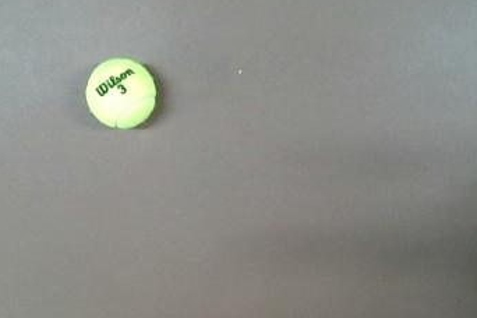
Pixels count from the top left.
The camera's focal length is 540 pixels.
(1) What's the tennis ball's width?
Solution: roughly 6.8 cm
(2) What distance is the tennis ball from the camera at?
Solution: roughly 51.6 cm
